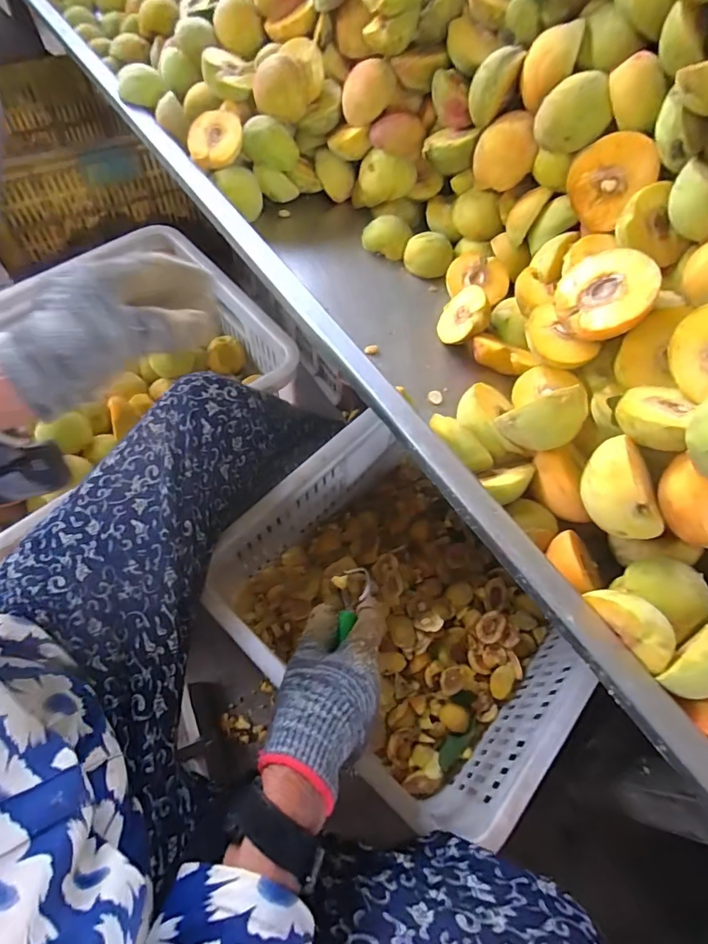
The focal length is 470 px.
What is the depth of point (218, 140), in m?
0.488
